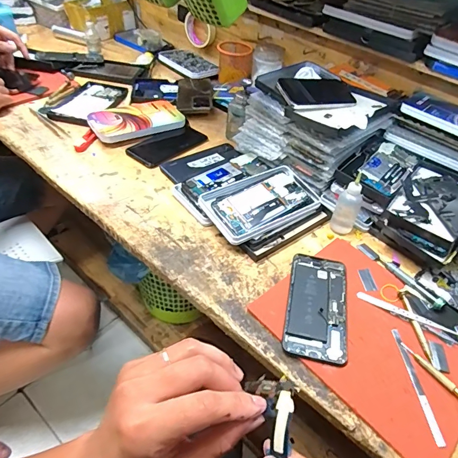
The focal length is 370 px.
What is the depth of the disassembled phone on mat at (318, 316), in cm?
48.9
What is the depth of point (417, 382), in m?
0.423
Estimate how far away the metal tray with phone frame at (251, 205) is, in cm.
59.9
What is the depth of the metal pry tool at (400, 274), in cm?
54.3
